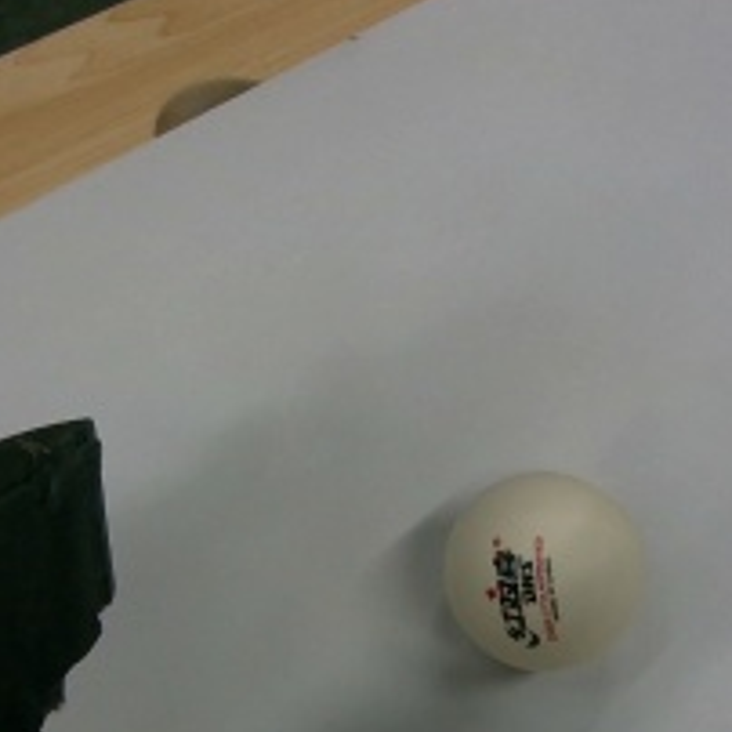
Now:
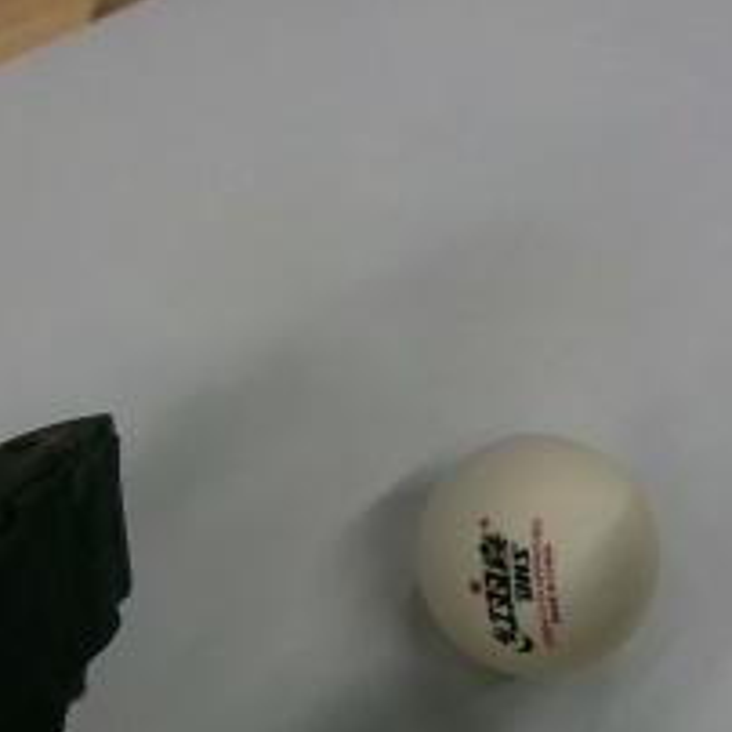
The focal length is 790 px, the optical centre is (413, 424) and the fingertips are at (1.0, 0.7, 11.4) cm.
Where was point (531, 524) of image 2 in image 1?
[534, 541]
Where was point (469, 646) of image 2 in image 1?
[487, 645]
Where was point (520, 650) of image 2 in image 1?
[528, 645]
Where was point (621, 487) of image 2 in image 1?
[611, 511]
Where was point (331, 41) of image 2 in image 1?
[365, 140]
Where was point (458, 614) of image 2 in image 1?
[478, 617]
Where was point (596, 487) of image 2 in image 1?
[589, 511]
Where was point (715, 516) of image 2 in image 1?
[703, 537]
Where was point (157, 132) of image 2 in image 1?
[215, 225]
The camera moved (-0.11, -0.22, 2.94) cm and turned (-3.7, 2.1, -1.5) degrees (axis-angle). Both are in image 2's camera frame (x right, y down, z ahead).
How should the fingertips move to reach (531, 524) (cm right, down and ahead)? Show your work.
Same point in image 1: (534, 541)
Lens distortion: small
Corrected for the turn = (534, 541) rotated by (3.7, -2.1, 1.5) degrees = (501, 492)
Parallax in y = 492 - 524 = -32 px
Pixels from centre = 492 - 424 = 68 px
Depth = (focal length * move down - pixels from centre * move ahead) / parallax = (790 * (-0.22) - 68 * 2.94) / (-32) = (-173.8 - 199.92) / (-32) = -373.72 / (-32) = 11.7 cm
Right of the camera = (x - centre x) * depth / focal length = (531 - 413) * 11.7 / 790 = 1.7 cm
Down from the camera = (y - centre y) * depth / focal length = (524 - 424) * 11.7 / 790 = 1.5 cm
Offset = (right, down, depth) - fingertips = (1.7, 1.5, 11.7) - (1.0, 0.7, 11.4) = (0.7, 0.8, 0.3) cm
Between the fingers? yes
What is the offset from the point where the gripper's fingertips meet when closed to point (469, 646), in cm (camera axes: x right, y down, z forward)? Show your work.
Same point in image 1: (487, 645)
Lens distortion: small
Corrected for the turn = (487, 645) rotated by (3.7, -2.1, 1.5) degrees = (452, 592)
Parallax in y = 592 - 646 = -54 px
Pixels from centre = 592 - 424 = 168 px
Depth = (focal length * move down - pixels from centre * move ahead) / parallax = (790 * (-0.22) - 168 * 2.94) / (-54) = (-173.8 - 493.92) / (-54) = -667.72 / (-54) = 12.4 cm
Right of the camera = (x - centre x) * depth / focal length = (469 - 413) * 12.4 / 790 = 0.9 cm
Down from the camera = (y - centre y) * depth / focal length = (646 - 424) * 12.4 / 790 = 3.5 cm
Offset = (right, down, depth) - fingertips = (0.9, 3.5, 12.4) - (1.0, 0.7, 11.4) = (-0.1, 2.8, 1.0) cm
Between the fingers? no
